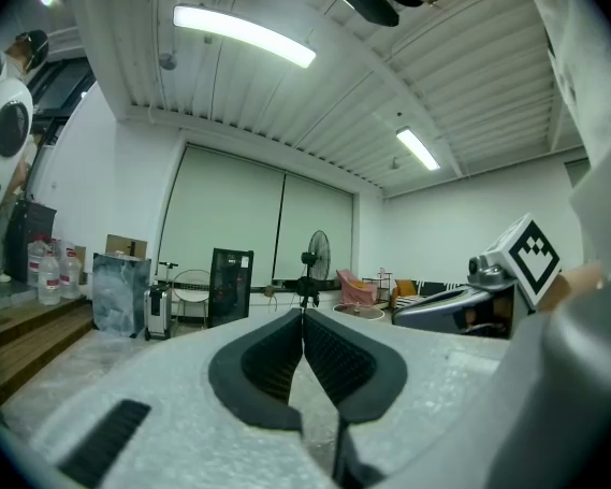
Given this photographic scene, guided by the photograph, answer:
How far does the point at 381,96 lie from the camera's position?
4.439 ft

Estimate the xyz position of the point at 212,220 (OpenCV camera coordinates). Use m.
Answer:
(-1.408, -0.338, 2.209)

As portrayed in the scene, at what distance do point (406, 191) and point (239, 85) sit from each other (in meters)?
3.804

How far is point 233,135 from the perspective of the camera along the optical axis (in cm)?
207.1

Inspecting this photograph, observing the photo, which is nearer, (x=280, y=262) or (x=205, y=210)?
(x=205, y=210)

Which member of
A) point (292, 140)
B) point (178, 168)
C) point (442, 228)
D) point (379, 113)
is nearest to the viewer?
point (379, 113)

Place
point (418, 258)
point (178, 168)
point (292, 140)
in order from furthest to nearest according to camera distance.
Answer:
point (418, 258) > point (292, 140) > point (178, 168)

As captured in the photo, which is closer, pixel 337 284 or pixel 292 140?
pixel 292 140

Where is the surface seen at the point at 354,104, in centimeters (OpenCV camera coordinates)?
(63.8, -173.0, 155.6)

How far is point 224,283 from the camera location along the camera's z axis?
55.93 inches

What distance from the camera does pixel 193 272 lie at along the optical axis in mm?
2060

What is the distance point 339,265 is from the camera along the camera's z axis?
342.4 cm

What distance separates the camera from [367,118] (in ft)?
5.771

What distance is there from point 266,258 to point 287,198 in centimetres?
114.2

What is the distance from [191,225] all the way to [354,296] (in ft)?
9.163

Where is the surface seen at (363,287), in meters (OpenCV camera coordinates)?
(1.041, 0.784, 2.817)

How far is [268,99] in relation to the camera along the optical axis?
61.45 inches

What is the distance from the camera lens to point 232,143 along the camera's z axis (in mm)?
2122

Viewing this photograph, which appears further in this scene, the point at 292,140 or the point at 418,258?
the point at 418,258

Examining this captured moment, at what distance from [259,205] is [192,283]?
1.592m

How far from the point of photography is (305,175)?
2.995 m

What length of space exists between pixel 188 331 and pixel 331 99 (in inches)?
131.77

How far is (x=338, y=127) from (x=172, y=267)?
2978 mm
